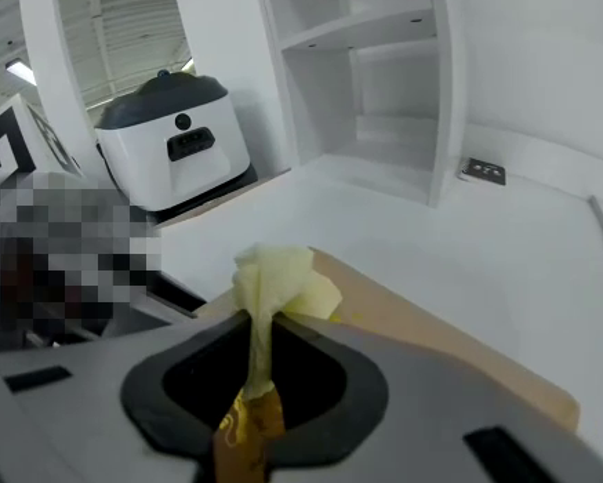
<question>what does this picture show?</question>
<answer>a gripper holding something crumpled and pale yellow over a white surface, with a white and dark grey appliance and empty shelves behind it.</answer>
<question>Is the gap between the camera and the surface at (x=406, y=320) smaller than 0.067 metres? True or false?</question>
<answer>False</answer>
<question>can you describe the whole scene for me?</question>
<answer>a grey and black gripper is in the foreground with a crumpled pale yellow item at its opening, above a tan board on a white counter. behind it are some empty white shelves and a white appliance with a dark grey lid. part of the left side is pixelated, and a ceiling with lights shows at the top left.</answer>
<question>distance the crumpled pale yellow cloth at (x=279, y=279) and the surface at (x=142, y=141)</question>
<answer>0.66 metres</answer>
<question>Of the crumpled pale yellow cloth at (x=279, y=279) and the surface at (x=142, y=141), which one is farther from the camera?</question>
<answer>The surface at (x=142, y=141)</answer>
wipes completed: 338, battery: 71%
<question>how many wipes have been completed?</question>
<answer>338 wipes</answer>
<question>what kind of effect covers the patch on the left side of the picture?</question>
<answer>blocky pixelation</answer>
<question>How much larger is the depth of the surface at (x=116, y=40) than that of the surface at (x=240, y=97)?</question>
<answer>0.66 metres</answer>
